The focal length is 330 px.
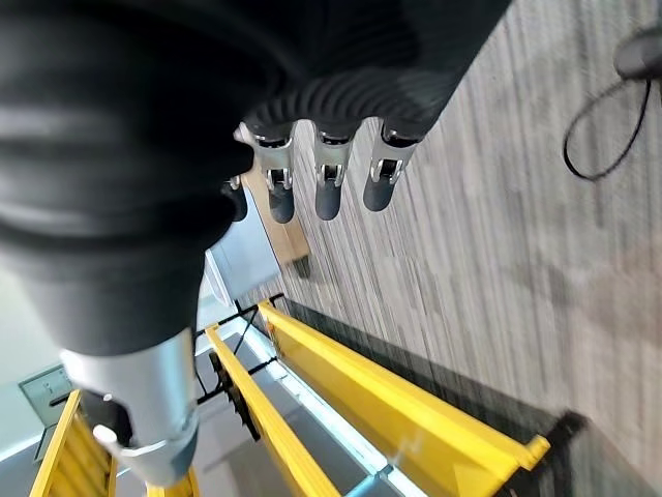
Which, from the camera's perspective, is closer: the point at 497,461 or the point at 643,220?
the point at 643,220

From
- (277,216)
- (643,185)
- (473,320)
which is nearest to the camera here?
(277,216)

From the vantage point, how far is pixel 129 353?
62mm

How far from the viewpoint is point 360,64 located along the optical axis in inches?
2.63

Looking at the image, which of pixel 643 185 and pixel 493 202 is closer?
pixel 643 185

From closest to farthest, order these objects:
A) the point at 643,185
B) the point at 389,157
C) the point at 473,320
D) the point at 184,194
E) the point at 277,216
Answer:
1. the point at 184,194
2. the point at 389,157
3. the point at 277,216
4. the point at 643,185
5. the point at 473,320

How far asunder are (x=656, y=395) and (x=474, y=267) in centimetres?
35.9

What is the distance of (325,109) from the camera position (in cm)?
8.0

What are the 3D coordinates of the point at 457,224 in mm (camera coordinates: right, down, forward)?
(318, -91, 727)

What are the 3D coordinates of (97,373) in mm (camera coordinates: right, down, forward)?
(-41, 20, 62)

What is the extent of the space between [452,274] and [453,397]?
1.402ft

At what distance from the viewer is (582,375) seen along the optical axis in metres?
0.623

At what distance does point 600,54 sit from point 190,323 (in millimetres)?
608

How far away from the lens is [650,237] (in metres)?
0.464

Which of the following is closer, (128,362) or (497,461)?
(128,362)

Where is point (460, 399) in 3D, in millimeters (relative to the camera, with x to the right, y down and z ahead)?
(430, 394, 967)

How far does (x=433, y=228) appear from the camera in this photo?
2.584 feet

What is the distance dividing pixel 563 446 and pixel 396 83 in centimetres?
78.6

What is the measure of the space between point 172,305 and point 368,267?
3.391 feet

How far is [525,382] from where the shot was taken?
0.743 metres

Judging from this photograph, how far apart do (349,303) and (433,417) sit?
0.565m

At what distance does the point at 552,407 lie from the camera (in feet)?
2.329

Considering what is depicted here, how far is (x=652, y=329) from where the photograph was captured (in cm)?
50.4
